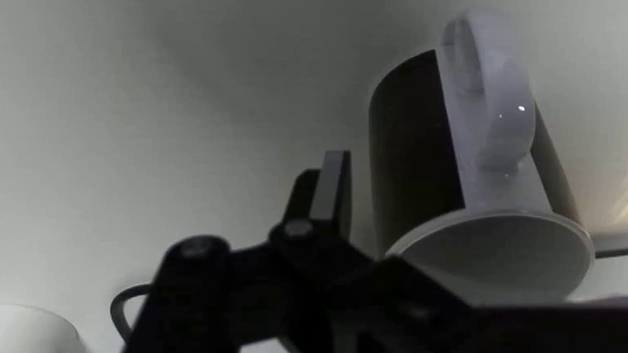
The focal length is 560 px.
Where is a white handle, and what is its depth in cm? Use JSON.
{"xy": [491, 73], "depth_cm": 19.5}
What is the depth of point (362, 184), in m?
0.340
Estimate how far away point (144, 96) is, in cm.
27.8
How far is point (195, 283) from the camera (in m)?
0.098
